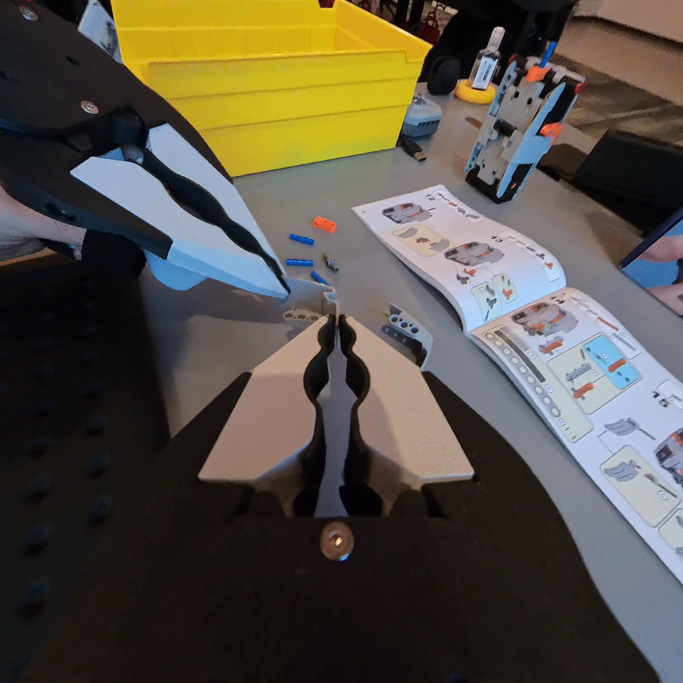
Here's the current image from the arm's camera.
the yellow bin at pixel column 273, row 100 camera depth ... 27.5 centimetres
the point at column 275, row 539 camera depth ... 5.0 centimetres
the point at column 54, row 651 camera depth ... 4.2 centimetres
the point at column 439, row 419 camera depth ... 7.8 centimetres
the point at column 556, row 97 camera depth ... 25.1 centimetres
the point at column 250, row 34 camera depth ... 37.4 centimetres
